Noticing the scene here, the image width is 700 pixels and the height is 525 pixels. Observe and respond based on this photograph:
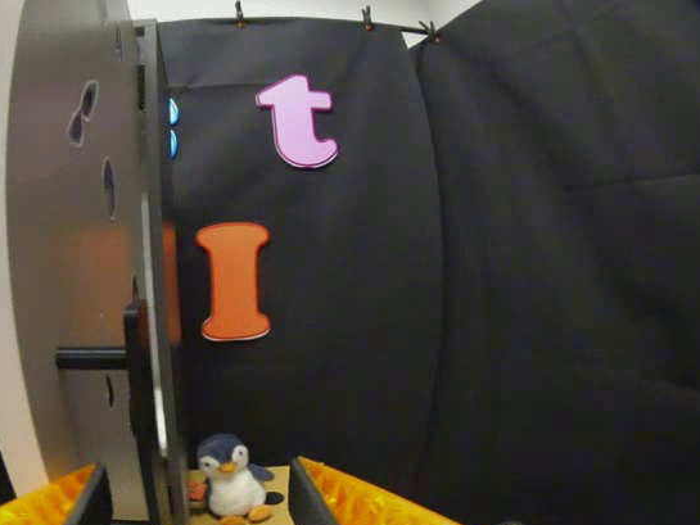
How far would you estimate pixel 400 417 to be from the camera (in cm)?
100.5

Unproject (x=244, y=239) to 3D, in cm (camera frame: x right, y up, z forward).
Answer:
(-23.0, 6.0, 90.8)

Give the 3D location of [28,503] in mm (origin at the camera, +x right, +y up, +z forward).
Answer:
(-85, -82, 75)

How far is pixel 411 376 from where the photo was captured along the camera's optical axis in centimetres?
100.3

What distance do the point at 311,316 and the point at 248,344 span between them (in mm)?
161

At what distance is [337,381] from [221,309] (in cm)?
33.7

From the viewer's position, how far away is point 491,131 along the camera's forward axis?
3.146ft

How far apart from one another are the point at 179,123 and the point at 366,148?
0.44 meters

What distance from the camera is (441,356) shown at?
3.473 feet

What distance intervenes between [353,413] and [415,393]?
0.543ft

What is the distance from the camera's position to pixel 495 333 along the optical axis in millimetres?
970

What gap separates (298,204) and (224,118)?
0.29m

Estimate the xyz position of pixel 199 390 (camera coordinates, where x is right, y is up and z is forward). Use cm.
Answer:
(-33.5, -34.4, 88.7)

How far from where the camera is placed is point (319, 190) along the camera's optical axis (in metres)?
0.95

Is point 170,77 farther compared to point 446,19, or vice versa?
point 446,19

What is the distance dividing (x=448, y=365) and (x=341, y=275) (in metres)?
0.39

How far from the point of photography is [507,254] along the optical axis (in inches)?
37.47

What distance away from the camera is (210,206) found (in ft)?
2.91

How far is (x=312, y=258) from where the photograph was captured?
0.95 m
